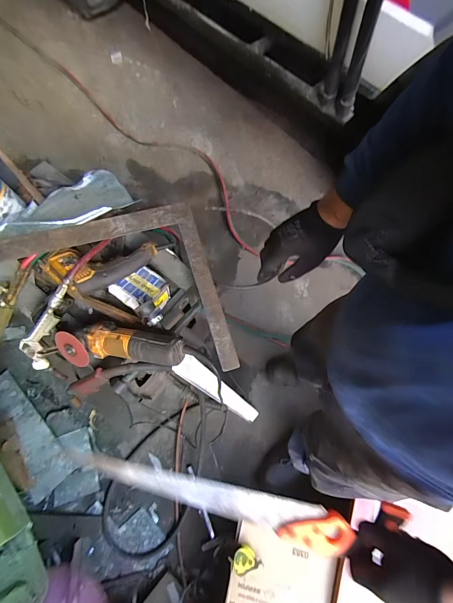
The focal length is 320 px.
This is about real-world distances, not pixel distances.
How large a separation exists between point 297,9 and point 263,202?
725 millimetres

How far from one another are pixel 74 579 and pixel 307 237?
139.7 centimetres

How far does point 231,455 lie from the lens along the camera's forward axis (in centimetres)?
122.6

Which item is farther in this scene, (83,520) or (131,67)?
(131,67)

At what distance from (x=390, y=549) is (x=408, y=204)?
17.57 inches

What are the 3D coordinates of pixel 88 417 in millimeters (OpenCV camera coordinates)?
(-569, 480, 1299)

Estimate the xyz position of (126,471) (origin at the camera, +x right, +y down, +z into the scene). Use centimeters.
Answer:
(-14.7, 25.2, 46.4)

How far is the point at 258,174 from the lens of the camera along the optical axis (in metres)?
1.730

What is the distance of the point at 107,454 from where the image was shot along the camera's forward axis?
4.093 ft

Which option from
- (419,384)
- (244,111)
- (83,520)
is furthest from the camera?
(244,111)

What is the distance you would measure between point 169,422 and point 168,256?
2.573ft

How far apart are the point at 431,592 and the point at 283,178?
1.685 m

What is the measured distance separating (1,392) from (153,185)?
116.9 centimetres

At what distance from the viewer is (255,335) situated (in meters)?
1.401

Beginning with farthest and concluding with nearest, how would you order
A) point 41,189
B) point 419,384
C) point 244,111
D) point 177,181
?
point 244,111, point 177,181, point 41,189, point 419,384

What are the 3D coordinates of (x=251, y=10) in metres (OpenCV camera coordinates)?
(0.096, -1.112, 1.277)

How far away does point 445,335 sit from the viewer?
0.847ft

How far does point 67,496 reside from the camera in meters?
1.207

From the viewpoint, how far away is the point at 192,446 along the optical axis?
1.255 meters

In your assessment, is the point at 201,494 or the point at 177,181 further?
the point at 177,181

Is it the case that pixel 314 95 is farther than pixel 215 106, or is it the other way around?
pixel 215 106

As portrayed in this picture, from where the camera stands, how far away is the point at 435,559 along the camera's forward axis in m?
0.400

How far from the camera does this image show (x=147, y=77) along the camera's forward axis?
70.90 inches
